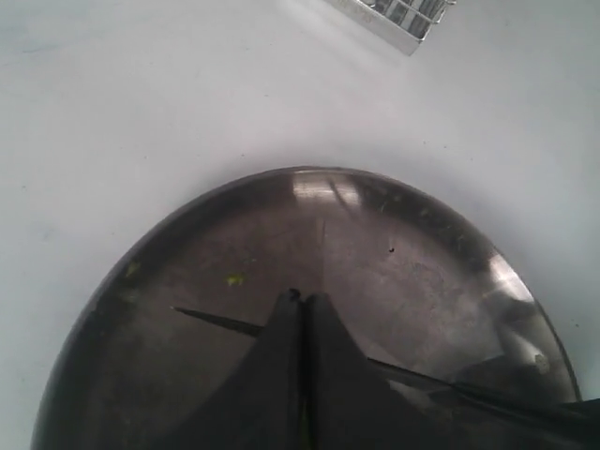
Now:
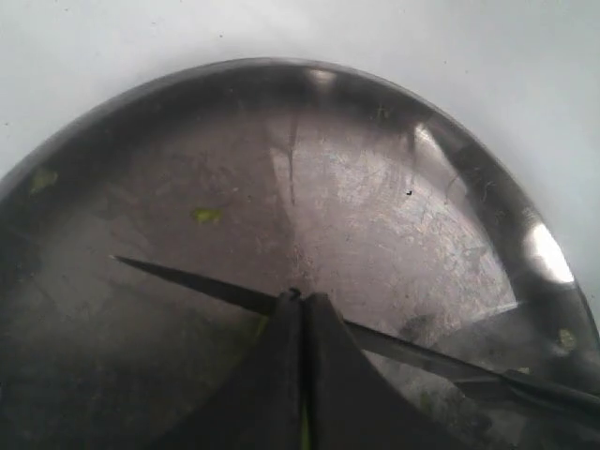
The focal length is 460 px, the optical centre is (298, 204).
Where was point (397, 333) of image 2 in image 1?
[383, 357]
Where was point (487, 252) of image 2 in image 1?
[463, 292]
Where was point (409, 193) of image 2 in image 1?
[391, 250]
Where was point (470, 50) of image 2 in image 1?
[452, 130]
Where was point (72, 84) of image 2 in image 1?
[156, 200]
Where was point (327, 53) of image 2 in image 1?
[328, 152]
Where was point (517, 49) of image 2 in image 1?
[500, 121]
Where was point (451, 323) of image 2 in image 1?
[431, 350]
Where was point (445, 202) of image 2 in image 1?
[424, 255]
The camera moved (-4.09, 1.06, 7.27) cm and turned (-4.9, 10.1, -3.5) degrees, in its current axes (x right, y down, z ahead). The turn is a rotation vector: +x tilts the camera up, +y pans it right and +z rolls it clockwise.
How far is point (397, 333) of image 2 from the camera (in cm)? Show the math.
Same point in image 1: (383, 357)
Lens distortion: small
Corrected for the turn = (383, 357) rotated by (4.9, -10.1, 3.5) degrees = (292, 315)
Parallax in x = 292 - 397 = -105 px
Pixels from centre = 292 - 298 = -6 px
Depth = (focal length * move right - pixels from centre * move ahead) / parallax = (460 * (-4.09) - (-6) * 7.27) / (-105) = (-1881.4 - (-43.62)) / (-105) = -1837.78 / (-105) = 17.5 cm
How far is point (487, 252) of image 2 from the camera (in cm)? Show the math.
Same point in image 1: (463, 292)
Lens distortion: small
Corrected for the turn = (463, 292) rotated by (4.9, -10.1, 3.5) degrees = (370, 256)
Parallax in x = 370 - 487 = -117 px
Pixels from centre = 370 - 298 = 72 px
Depth = (focal length * move right - pixels from centre * move ahead) / parallax = (460 * (-4.09) - 72 * 7.27) / (-117) = (-1881.4 - 523.44) / (-117) = -2404.84 / (-117) = 20.6 cm
